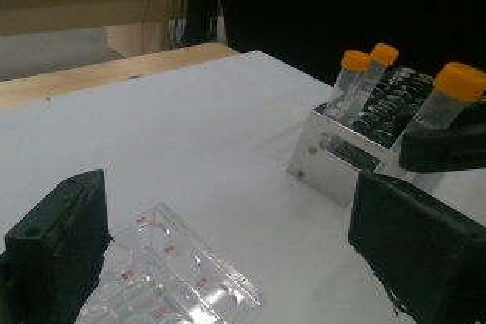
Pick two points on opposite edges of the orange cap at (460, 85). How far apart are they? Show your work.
Real span ≈ 1.6 cm
Edges: (455, 96), (470, 67)
Span in the image = √((470 − 455)² + (96 − 67)²) = 33 px
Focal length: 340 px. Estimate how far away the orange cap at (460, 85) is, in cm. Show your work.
Distance = focal length × real span ÷ span in the image = 340 × 1.6 ÷ 33 = 16.5 cm
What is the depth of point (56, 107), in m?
0.380
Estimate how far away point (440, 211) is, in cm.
7.3
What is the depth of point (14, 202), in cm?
27.0
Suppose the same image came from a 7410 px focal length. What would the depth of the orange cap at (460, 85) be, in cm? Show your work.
Distance = focal length × real span ÷ span in the image = 7410 × 1.6 ÷ 33 = 359.3 cm
